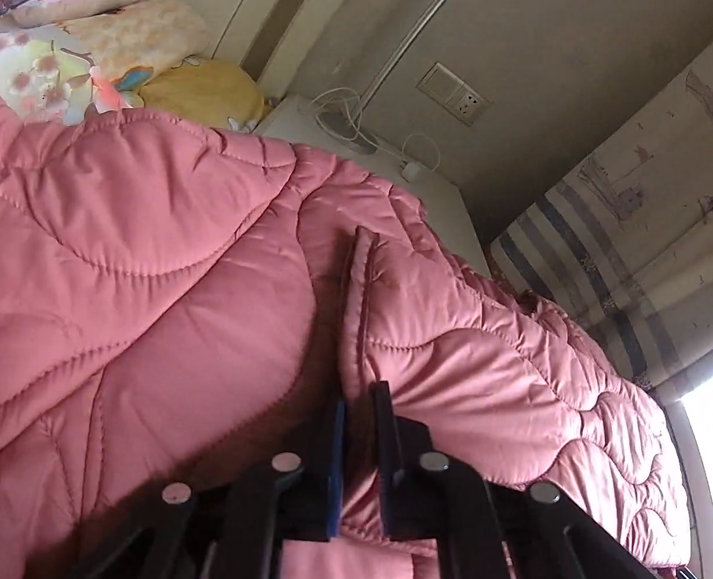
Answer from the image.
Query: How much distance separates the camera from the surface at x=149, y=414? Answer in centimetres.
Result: About 7.6 cm.
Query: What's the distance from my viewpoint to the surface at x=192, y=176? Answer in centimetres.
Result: About 12.1 cm.
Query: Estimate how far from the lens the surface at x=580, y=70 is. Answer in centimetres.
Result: About 65.2 cm.
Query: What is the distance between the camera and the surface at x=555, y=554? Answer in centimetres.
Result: About 4.3 cm.
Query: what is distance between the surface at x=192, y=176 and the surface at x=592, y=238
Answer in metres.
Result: About 0.759 m.
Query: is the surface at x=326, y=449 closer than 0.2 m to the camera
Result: Yes.
